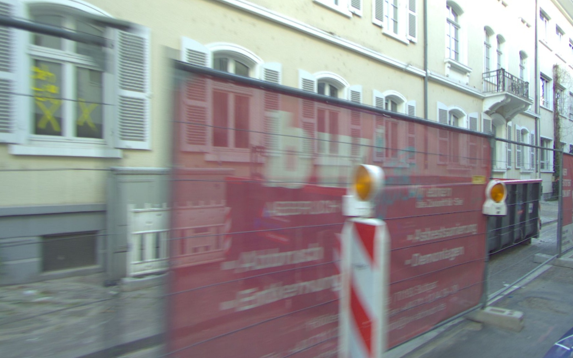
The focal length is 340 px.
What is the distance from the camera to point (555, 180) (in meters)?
5.50

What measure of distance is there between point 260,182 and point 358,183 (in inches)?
31.0

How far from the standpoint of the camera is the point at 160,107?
600 cm

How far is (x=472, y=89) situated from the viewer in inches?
538

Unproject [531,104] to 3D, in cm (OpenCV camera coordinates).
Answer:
(1347, -394, 1859)

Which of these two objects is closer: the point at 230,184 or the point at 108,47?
the point at 108,47

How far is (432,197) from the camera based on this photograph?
116 inches

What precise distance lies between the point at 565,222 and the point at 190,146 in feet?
22.9

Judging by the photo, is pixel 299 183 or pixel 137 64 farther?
pixel 299 183

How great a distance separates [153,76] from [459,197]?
117 inches

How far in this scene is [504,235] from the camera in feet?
20.8

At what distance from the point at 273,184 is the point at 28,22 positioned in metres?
1.25

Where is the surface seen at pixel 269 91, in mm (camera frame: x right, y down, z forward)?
(-84, -419, 1691)

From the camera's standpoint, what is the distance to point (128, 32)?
141cm

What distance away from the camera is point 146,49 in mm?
1467

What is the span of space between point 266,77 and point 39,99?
35.1 feet

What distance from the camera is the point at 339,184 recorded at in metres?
2.10

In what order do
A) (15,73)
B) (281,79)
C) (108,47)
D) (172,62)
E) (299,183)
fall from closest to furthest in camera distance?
(108,47) < (172,62) < (281,79) < (299,183) < (15,73)

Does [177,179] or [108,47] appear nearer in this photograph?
[108,47]

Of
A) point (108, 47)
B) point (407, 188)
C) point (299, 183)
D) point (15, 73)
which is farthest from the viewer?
point (15, 73)

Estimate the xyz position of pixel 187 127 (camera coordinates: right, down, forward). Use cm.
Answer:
(-47, -24, 163)

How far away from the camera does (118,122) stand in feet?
4.70

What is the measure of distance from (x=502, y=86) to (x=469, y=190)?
16.5 m
